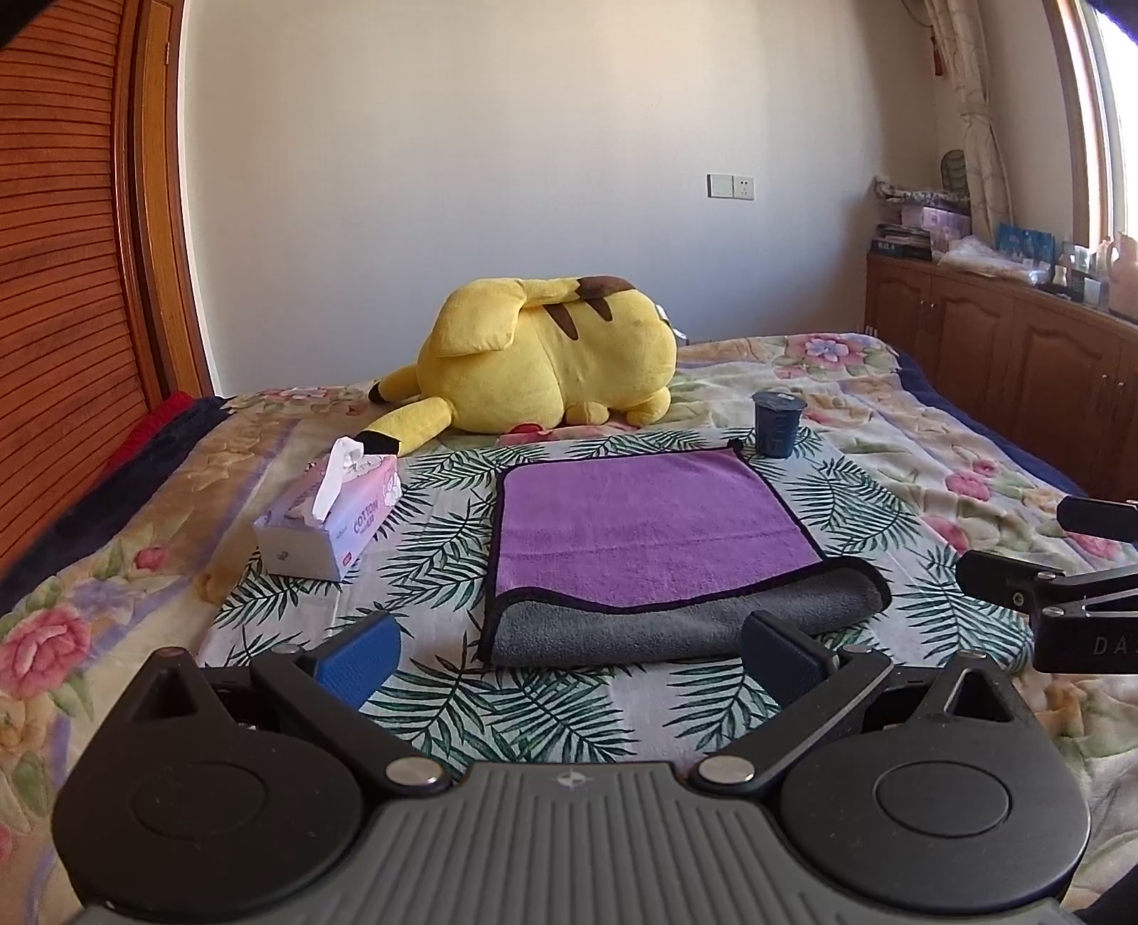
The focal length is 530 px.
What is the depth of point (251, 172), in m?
1.292
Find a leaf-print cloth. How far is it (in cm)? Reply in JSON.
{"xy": [441, 541], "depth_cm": 47.6}
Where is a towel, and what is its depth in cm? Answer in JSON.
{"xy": [640, 526], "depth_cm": 47.3}
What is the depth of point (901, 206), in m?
1.430
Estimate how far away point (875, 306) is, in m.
1.667
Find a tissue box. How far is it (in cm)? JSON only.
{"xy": [331, 516], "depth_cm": 41.2}
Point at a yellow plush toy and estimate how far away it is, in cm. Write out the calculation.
Position in the image: (555, 356)
Edges: (417, 357), (676, 352)
Size in pixels = sqrt((676 - 417)^2 + (357 - 352)^2) = 259 px
Actual size ≈ 37.5 cm
Depth = focal length * actual size / size in pixels = 530 * 37.5 / 259 = 76.7 cm
